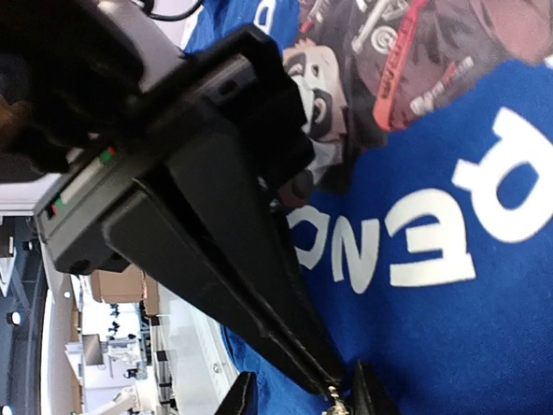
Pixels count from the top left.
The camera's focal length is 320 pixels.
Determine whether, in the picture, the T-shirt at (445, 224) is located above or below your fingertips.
Above
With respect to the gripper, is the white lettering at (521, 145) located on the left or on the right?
Right
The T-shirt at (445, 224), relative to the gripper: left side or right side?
Right
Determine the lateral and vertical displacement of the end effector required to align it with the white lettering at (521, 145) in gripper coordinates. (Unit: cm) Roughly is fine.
Right: 6 centimetres, up: 8 centimetres
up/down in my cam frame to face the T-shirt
Up
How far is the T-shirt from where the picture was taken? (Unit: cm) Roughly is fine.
9 centimetres
